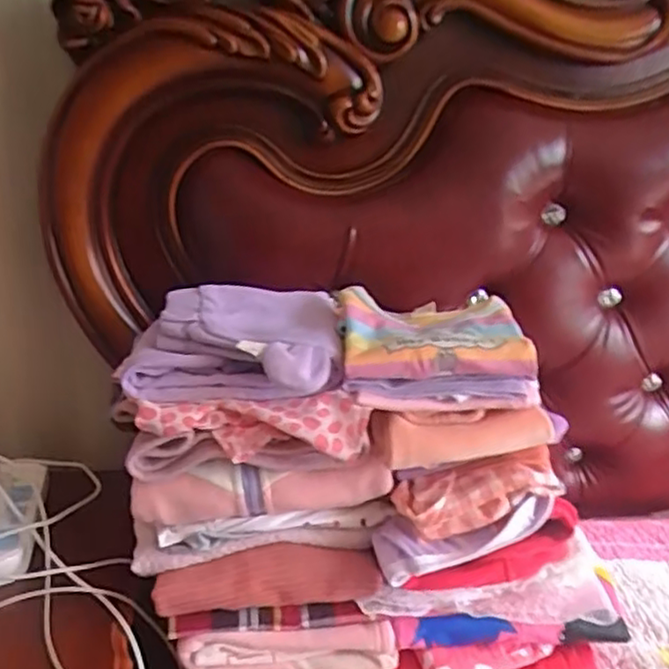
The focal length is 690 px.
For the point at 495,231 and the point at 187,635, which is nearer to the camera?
the point at 187,635

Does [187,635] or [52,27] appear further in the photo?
[52,27]

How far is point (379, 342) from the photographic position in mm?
591

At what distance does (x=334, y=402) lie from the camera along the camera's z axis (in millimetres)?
578

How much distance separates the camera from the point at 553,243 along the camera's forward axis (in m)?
0.822

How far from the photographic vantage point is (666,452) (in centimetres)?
91.8

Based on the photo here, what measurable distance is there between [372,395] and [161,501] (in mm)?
199

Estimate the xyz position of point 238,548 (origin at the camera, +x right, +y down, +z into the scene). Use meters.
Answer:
(-0.085, 0.190, 0.613)

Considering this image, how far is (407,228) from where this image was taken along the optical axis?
2.495 ft

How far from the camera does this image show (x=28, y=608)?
584 mm

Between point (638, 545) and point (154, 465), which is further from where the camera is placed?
point (638, 545)

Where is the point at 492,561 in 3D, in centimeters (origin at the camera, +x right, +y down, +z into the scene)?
(14.1, 20.2, 61.8)

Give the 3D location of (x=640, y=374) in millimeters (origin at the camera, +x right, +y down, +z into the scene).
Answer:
(389, 51, 880)

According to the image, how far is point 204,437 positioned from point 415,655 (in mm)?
273

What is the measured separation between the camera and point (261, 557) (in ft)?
2.009

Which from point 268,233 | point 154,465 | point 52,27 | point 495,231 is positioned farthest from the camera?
point 268,233

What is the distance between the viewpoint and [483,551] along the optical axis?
59.2 cm

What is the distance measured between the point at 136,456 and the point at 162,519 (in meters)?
0.067

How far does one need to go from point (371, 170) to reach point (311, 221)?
0.115 meters

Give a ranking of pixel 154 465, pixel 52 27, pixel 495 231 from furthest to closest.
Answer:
pixel 495 231
pixel 52 27
pixel 154 465

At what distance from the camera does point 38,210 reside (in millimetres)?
733

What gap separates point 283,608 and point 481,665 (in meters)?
0.183

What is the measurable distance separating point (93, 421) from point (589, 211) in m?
0.623
